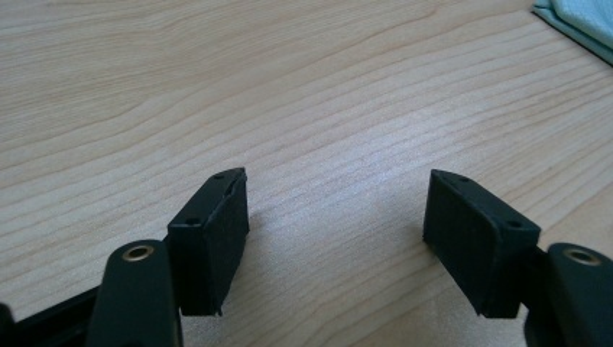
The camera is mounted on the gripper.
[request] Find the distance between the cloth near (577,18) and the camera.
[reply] The camera is 0.156 metres from the cloth near (577,18).
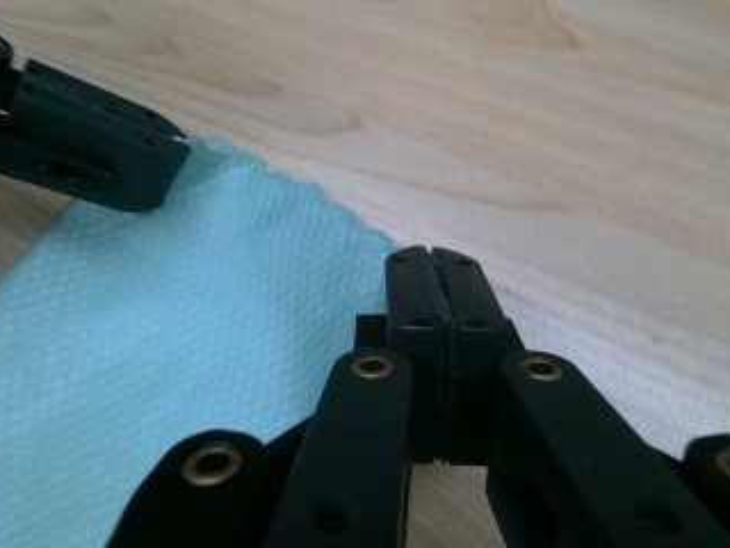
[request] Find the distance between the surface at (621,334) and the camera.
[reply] The camera is 0.116 metres from the surface at (621,334).
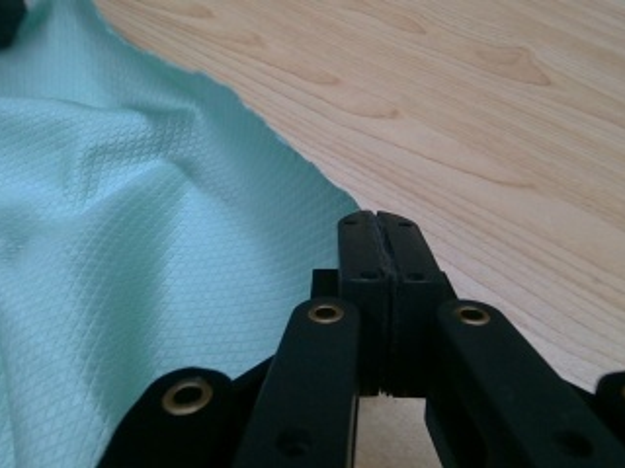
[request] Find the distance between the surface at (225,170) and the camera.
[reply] The camera is 0.171 metres from the surface at (225,170).
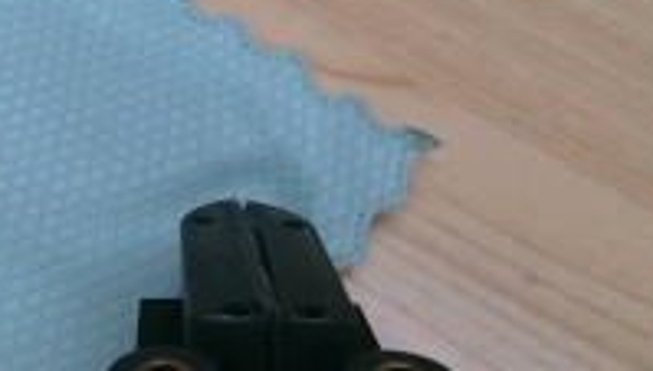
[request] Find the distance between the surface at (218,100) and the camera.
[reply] The camera is 0.131 metres from the surface at (218,100).
